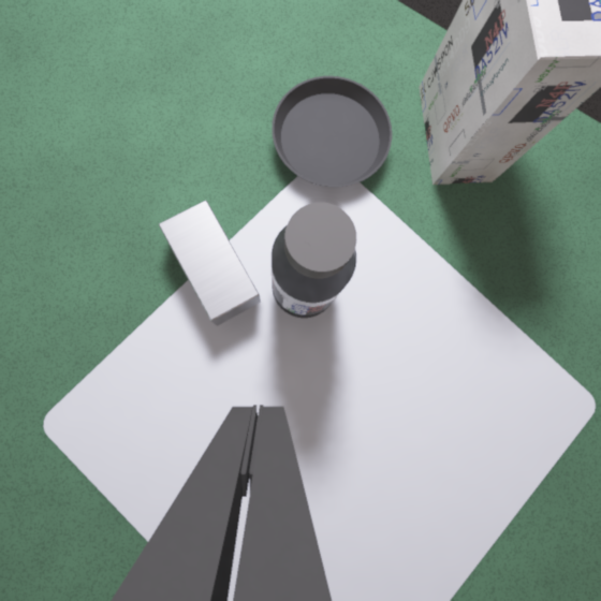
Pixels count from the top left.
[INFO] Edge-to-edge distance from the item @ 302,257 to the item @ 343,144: 4.4 cm
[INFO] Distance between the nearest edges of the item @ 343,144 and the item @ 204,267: 5.7 cm
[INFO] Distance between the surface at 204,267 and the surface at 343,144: 13.1 cm
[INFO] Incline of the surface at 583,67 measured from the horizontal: 90°
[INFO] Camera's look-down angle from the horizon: 80°
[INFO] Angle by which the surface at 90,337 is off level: 0°
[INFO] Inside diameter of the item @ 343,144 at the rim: 7.8 cm
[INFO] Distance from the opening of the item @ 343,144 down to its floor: 1.0 cm
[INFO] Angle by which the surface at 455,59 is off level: 90°
